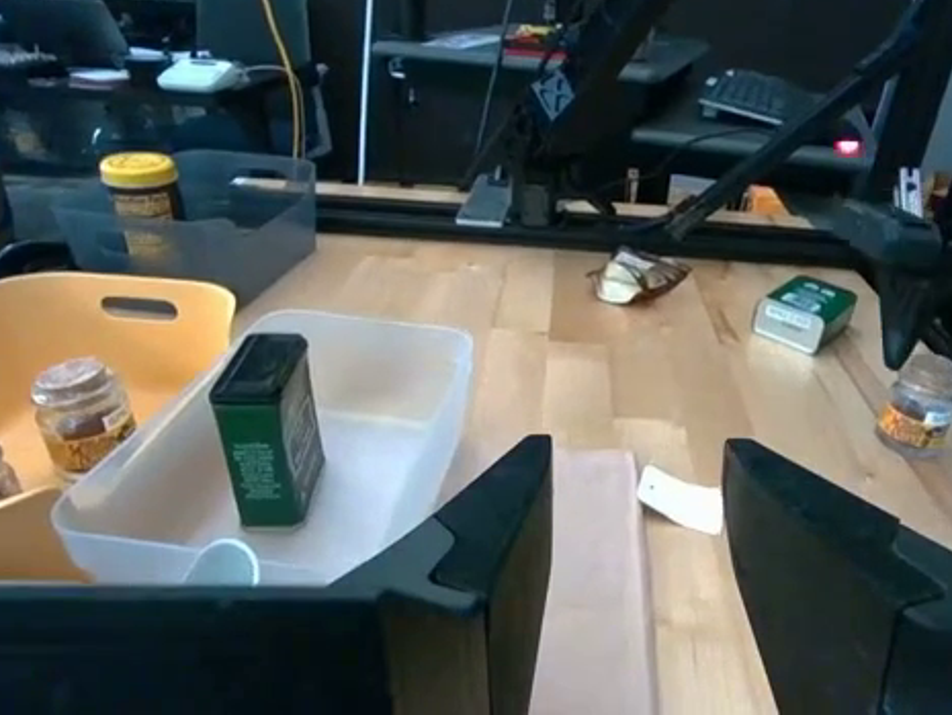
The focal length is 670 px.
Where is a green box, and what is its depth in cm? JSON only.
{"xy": [261, 396], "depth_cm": 29.4}
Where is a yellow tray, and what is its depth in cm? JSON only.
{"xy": [29, 322], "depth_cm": 39.5}
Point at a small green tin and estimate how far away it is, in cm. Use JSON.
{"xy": [803, 314], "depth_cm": 54.1}
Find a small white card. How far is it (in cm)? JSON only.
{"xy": [688, 502], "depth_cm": 37.8}
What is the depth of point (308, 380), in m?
0.339
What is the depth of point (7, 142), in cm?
250.4
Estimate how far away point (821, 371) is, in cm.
52.2
